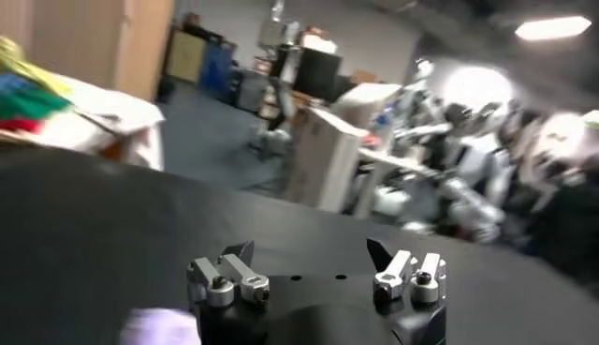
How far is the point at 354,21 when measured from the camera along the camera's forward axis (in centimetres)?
593.7

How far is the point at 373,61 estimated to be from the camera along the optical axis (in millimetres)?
6141

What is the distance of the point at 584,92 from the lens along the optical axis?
16.802 feet

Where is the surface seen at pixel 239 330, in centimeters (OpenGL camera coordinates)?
(-2.7, -7.0, -13.7)

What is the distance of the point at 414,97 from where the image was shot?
280.8 cm

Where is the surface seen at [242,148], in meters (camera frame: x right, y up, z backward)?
(-0.690, 0.297, -3.726)

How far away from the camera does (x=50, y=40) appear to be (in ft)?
5.788

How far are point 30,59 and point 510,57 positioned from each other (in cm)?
680.0

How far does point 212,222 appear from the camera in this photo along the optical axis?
493 millimetres

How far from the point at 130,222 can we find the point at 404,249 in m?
0.501

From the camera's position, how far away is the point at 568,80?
521.9cm

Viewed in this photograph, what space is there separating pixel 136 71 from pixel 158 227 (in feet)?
6.674

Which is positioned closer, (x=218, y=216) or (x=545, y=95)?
(x=218, y=216)

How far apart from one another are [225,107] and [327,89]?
3901mm

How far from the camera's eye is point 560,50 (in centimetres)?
518.9

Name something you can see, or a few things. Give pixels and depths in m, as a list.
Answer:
- shirt (158, 327): 0.257 m

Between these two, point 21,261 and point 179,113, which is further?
point 179,113

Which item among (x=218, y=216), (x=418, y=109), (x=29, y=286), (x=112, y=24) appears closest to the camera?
(x=29, y=286)
